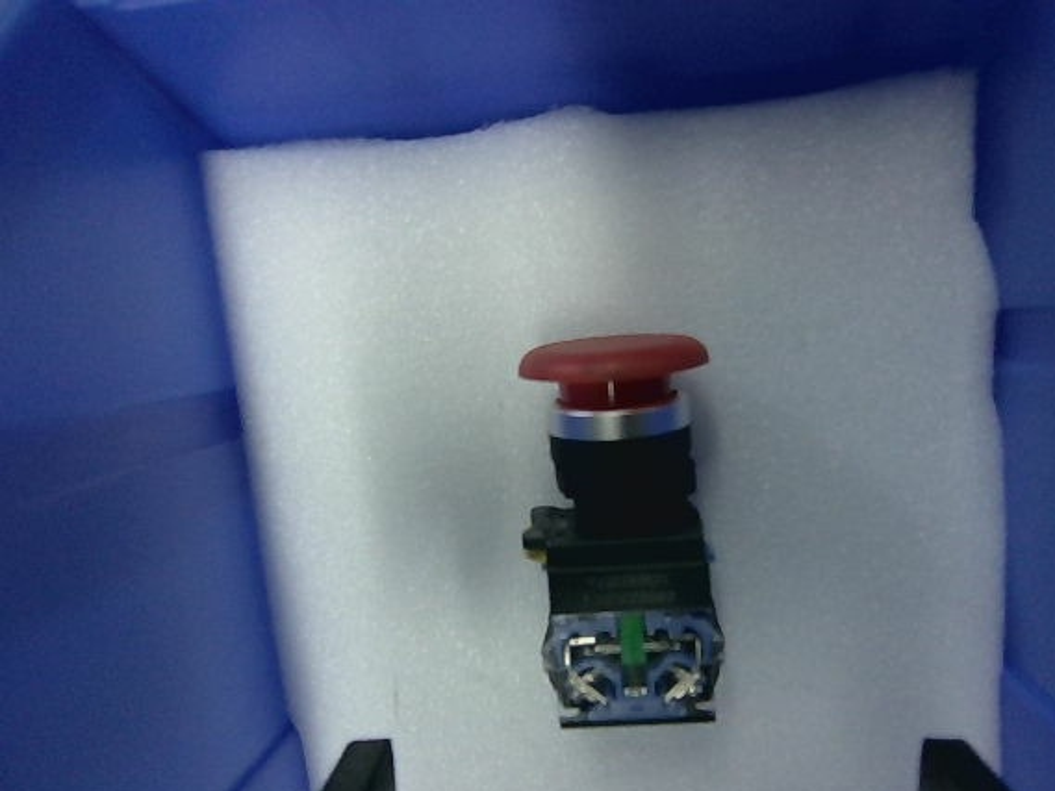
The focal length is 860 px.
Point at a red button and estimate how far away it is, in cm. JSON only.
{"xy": [603, 371], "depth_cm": 16.2}
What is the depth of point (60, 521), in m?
0.140
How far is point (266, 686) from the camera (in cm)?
19.9
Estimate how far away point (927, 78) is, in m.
0.181
